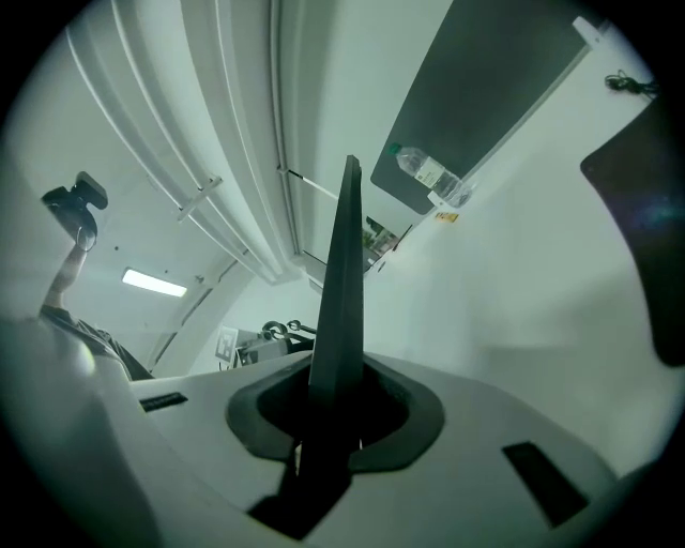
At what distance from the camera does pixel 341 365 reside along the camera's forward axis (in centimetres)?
7.6

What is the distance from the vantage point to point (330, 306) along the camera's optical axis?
90 mm

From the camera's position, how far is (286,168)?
98.7 cm

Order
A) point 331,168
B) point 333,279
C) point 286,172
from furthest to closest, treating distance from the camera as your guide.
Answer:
point 286,172 > point 331,168 > point 333,279

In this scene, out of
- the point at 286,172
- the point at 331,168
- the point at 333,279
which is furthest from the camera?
the point at 286,172

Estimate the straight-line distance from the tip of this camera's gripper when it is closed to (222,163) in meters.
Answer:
1.296

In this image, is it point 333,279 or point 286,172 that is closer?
point 333,279

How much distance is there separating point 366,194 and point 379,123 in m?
0.358

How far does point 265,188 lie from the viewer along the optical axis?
1009 mm

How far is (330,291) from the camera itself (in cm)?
9.5

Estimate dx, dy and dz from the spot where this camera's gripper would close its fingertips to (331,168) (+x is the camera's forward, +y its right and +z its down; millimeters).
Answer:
(674, -57, -608)

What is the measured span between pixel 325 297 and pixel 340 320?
17 millimetres

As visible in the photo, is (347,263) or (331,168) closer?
(347,263)

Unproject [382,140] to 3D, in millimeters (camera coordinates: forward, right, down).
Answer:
(486, 143, -479)

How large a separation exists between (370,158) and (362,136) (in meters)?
0.098

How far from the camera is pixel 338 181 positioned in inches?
32.61

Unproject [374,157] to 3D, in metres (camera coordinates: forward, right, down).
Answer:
(0.574, 0.125, -0.465)

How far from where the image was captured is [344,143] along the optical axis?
60.3 cm

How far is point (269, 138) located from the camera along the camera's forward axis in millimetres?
722

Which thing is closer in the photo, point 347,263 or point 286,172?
point 347,263

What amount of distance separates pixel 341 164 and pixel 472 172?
0.575 meters

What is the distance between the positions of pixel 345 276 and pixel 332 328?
0.103 ft

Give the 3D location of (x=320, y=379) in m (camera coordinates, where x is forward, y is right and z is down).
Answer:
(0.074, -0.012, 0.055)

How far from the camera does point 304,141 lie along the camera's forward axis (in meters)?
0.727
